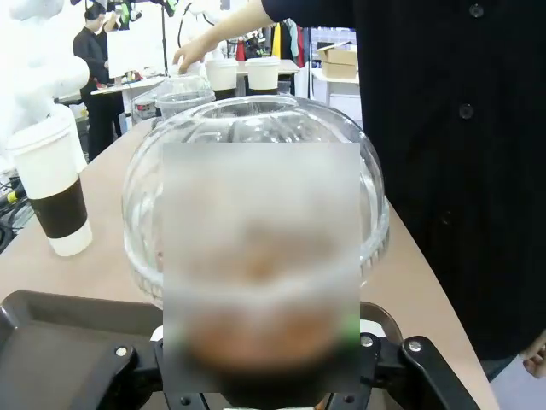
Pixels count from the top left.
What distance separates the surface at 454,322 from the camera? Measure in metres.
0.25 m

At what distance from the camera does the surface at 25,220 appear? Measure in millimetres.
679 mm

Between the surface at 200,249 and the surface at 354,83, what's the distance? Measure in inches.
73 in

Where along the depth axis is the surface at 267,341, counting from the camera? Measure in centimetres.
8 cm

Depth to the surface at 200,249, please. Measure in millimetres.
85 mm

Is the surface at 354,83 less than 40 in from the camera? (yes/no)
no

